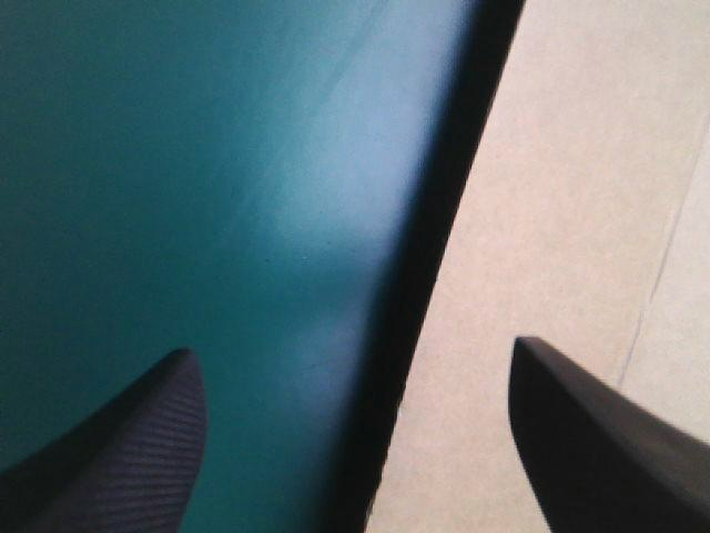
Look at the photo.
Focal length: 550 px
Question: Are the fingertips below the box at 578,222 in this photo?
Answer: yes

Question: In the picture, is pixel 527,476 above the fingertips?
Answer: no

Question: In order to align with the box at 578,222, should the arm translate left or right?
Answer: right

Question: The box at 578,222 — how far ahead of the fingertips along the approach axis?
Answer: around 100 millimeters

